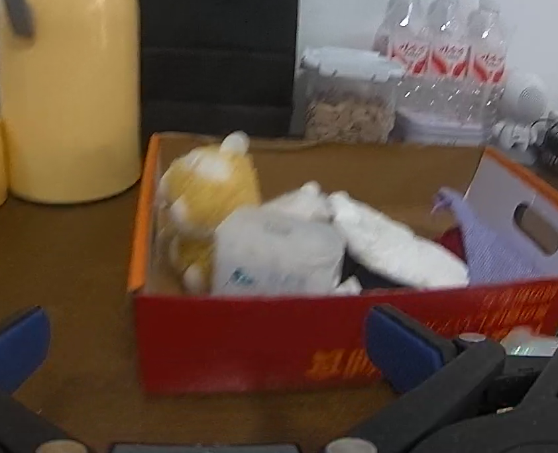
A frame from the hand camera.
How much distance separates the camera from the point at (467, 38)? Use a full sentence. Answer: Seen from the camera, the point at (467, 38) lies at a depth of 63.1cm.
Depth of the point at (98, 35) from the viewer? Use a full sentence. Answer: The distance from the camera to the point at (98, 35) comes out to 38.3cm.
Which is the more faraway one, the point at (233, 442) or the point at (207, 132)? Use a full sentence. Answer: Of the point at (233, 442) and the point at (207, 132), the one sitting further away is the point at (207, 132).
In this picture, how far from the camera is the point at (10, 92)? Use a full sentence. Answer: The distance between the lens and the point at (10, 92) is 38.2cm.
